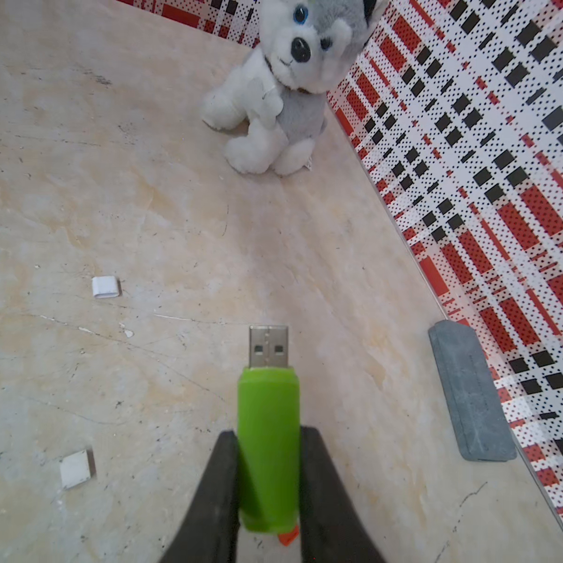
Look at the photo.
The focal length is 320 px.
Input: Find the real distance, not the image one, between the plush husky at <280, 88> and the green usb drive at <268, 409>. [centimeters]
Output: approximately 36.5 cm
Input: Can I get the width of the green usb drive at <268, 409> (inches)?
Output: approximately 0.7 in
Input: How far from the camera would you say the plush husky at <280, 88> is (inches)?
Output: approximately 14.3 in
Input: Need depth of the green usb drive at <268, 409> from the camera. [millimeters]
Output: approximately 89 mm
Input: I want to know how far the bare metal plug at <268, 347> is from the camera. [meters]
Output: approximately 0.097 m
